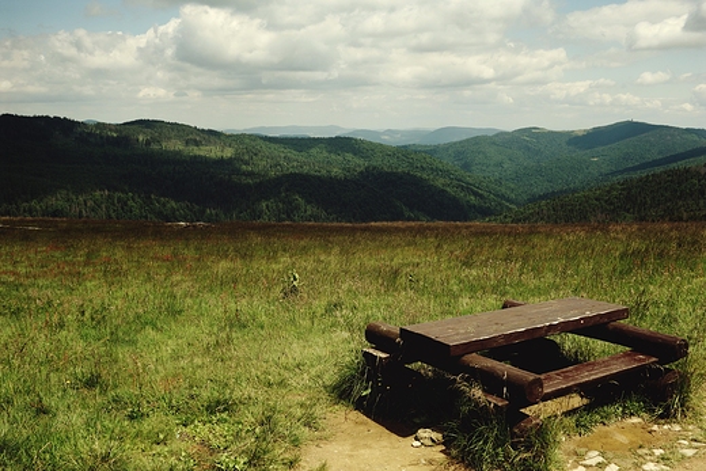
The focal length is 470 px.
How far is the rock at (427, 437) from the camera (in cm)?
435.2
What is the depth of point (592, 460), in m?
3.881
